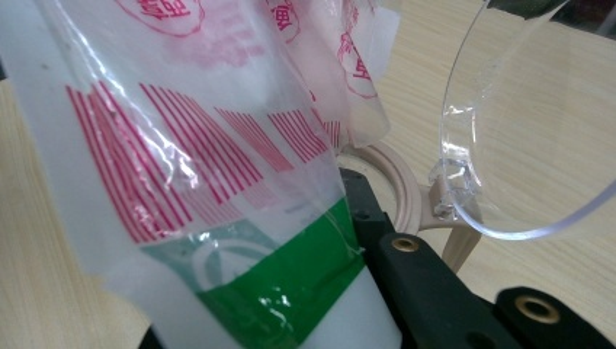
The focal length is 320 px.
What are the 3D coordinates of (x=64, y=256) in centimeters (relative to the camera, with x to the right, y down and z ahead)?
(-17.3, 5.9, 22.3)

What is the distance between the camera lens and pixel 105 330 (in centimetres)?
19.2

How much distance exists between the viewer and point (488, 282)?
0.644 ft

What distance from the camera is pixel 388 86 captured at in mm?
322

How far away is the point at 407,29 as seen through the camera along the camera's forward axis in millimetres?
389

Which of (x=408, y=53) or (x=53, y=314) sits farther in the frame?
(x=408, y=53)

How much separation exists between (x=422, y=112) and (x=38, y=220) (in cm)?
33.3

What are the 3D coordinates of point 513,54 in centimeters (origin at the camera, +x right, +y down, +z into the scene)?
(7.3, -4.2, 11.0)

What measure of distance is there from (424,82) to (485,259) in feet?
0.626

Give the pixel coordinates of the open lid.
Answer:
(509, 146)

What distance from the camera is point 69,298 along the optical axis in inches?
8.05

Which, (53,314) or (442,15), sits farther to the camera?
(442,15)

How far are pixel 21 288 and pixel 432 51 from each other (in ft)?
1.388

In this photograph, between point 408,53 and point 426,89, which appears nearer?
point 426,89

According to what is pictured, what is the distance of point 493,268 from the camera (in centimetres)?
20.2

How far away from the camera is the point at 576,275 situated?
19.6cm

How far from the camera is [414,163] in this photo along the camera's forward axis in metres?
0.258

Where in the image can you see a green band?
(289,279)

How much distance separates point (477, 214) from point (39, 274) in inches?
10.65
